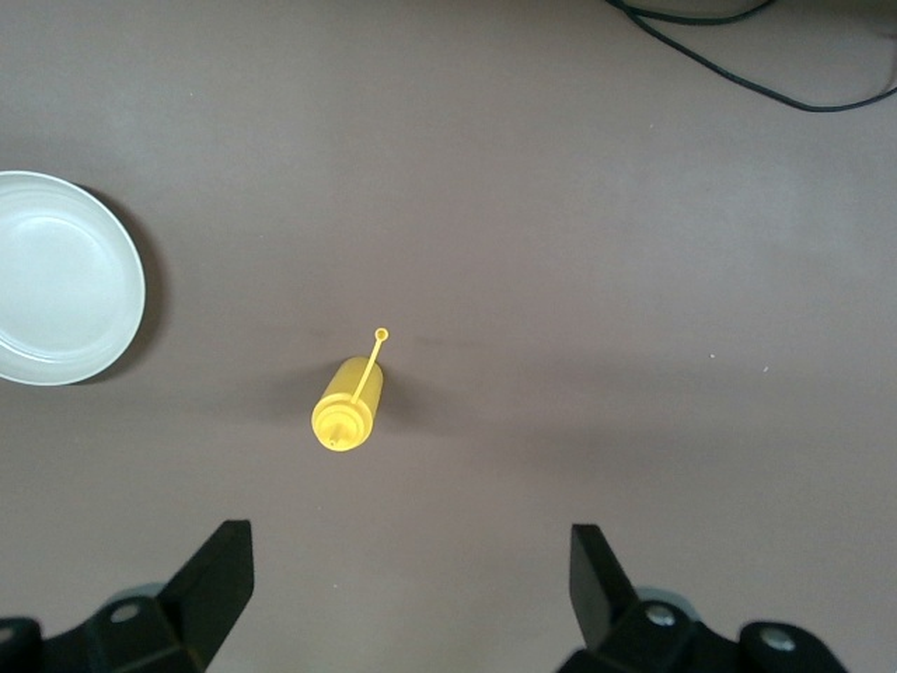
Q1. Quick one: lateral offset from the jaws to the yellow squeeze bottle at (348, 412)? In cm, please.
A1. 6.6 centimetres left

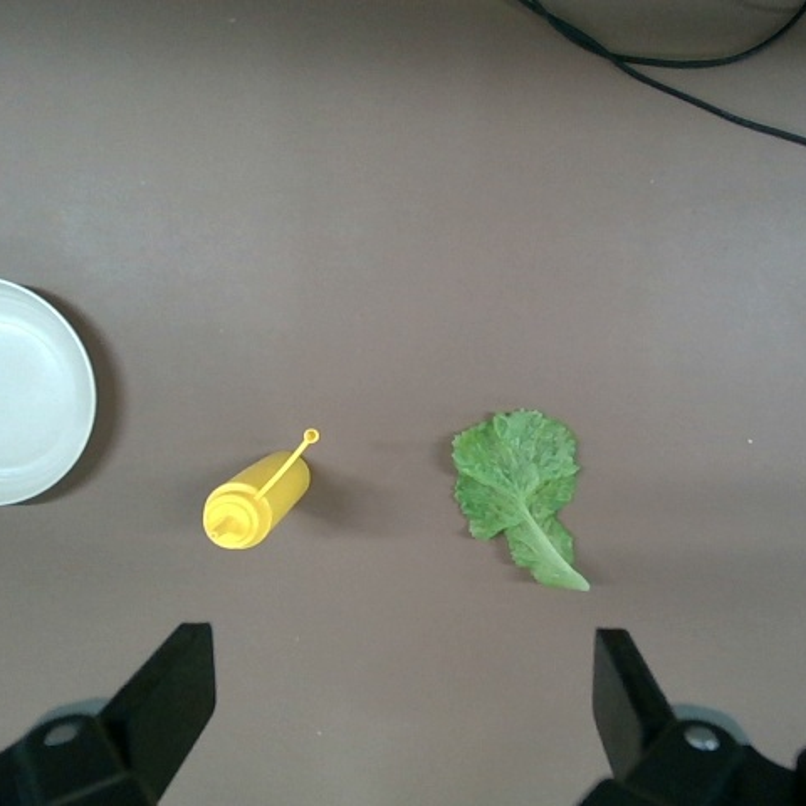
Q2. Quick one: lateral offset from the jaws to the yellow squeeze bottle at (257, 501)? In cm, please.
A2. 12.0 centimetres left

